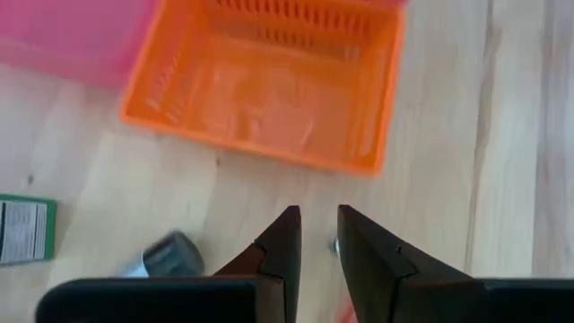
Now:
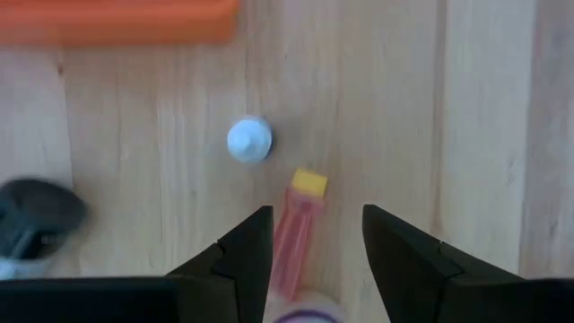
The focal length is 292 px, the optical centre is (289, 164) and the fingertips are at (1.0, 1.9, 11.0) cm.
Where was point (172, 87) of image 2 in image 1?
[291, 193]
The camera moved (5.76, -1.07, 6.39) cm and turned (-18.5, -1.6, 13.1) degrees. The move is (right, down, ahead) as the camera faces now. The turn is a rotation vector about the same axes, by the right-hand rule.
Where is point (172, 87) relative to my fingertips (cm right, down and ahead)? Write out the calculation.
Match in image 1: (291, 193)
Lens distortion: small
Without the rotation = (291, 193) rotated by (18.5, 1.6, -13.1) degrees = (295, 96)
Shift in x = 295 − 172 = 123 px
Pixels from centre = 295 − 289 = 6 px
Depth = (focal length × move right − pixels from centre × move ahead) ÷ shift = (292 × 5.76 − 6 × 6.39) ÷ 123 = (1681.92 − 38.34) ÷ 123 = 1643.58 ÷ 123 = 13.4 cm
Right of the camera = (x − centre x) × depth ÷ focal length = (172 − 289) × 13.4 ÷ 292 = -5.4 cm
Down from the camera = (y − centre y) × depth ÷ focal length = (87 − 164) × 13.4 ÷ 292 = -3.5 cm
Offset = (right, down, depth) − fingertips = (-5.4, -3.5, 13.4) − (1.0, 1.9, 11.0) = (-6.4, -5.4, 2.4) cm
Between the fingers? no
